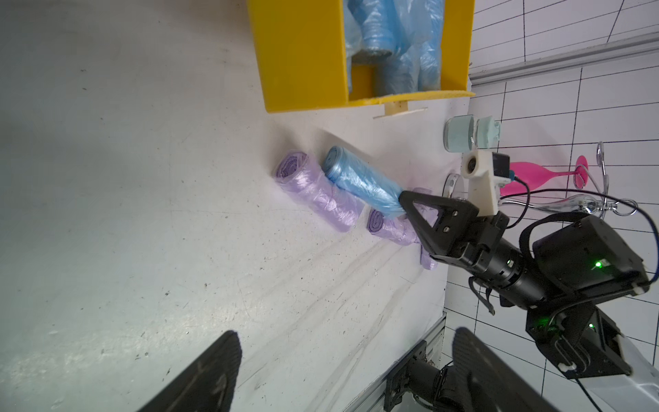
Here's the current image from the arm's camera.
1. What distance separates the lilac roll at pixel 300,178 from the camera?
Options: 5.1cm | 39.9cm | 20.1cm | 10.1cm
20.1cm
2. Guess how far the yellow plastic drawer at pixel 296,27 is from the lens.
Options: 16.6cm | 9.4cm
9.4cm
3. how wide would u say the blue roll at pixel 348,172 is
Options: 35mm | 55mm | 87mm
35mm
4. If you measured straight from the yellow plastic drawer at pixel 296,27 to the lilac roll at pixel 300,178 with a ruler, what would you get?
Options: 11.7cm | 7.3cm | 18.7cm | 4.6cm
11.7cm
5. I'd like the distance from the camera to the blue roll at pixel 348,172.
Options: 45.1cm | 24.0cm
24.0cm
